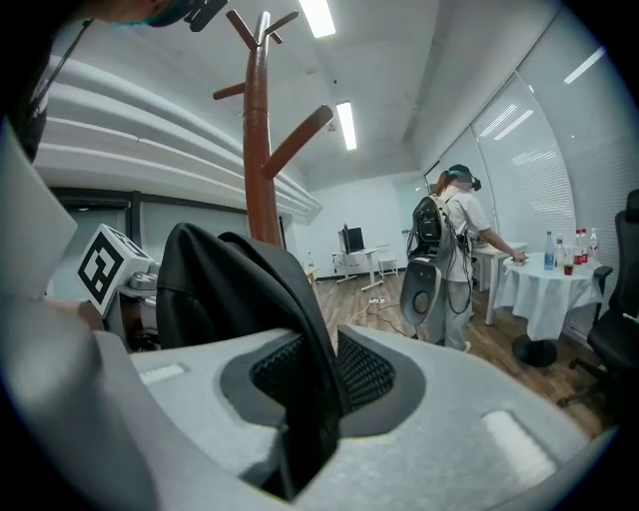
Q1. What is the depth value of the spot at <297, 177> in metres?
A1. 3.68

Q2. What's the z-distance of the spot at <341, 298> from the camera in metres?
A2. 2.74

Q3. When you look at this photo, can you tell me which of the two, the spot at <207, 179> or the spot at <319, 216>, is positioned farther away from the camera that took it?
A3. spot at <319, 216>

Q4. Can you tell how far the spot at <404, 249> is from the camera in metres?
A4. 3.58

